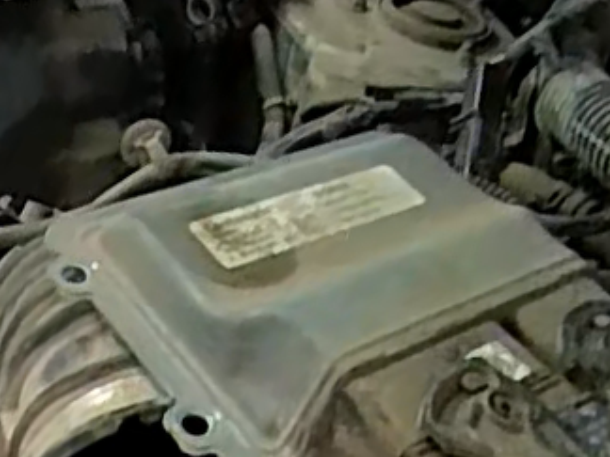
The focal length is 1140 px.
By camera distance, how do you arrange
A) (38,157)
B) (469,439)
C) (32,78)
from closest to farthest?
(469,439), (32,78), (38,157)

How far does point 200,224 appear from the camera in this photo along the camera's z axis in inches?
12.21

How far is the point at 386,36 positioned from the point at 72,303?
0.572m

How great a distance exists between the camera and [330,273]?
29.8 centimetres

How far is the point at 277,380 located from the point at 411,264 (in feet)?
0.175

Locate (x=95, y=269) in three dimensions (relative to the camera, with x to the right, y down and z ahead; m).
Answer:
(-0.058, 0.011, 0.313)

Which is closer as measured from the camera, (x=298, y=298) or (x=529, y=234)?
(x=298, y=298)

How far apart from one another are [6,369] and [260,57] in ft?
1.859

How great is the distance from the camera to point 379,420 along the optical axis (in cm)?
25.8

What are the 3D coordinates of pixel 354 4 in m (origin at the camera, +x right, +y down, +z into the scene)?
(0.040, -0.179, 0.912)

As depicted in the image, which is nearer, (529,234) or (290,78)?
(529,234)

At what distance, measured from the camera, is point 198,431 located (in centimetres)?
28.0

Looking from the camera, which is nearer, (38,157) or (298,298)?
(298,298)

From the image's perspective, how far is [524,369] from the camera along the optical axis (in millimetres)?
281

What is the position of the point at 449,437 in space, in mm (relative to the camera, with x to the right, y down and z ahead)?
(32, 46, 253)

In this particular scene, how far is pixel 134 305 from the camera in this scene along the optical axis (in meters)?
0.303

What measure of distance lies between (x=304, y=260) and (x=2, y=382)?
0.310 ft

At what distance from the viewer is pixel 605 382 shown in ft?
0.929

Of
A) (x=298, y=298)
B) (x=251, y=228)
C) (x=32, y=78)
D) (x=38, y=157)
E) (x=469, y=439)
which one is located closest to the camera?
(x=469, y=439)

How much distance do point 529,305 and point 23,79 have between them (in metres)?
0.525

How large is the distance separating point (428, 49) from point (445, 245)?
1.805 feet

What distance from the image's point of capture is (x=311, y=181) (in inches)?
13.42

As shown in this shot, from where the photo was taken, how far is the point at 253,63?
2.828 feet
